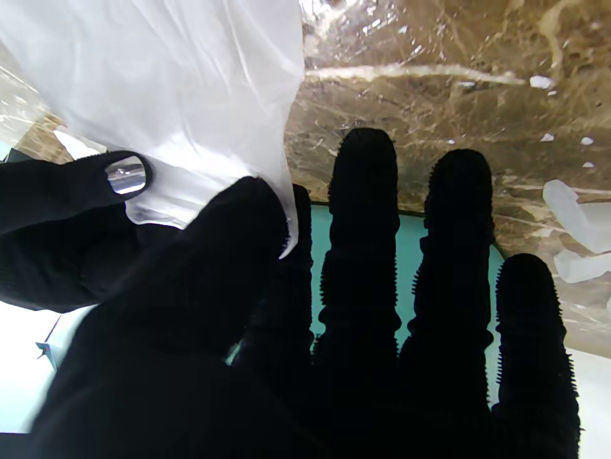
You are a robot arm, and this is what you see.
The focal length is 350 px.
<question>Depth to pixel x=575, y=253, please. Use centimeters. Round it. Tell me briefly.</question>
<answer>Roughly 18 cm.</answer>
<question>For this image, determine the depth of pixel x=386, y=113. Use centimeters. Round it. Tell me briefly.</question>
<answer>Roughly 15 cm from the viewpoint.</answer>
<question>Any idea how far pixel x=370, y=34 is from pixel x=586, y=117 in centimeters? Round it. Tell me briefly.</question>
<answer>Estimated: 8 cm.</answer>
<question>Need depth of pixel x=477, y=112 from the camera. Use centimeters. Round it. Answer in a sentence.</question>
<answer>Its depth is about 13 cm.</answer>
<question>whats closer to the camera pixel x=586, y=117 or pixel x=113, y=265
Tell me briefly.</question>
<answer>Closer: pixel x=586, y=117</answer>
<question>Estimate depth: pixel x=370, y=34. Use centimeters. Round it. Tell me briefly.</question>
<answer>Looks like 12 cm.</answer>
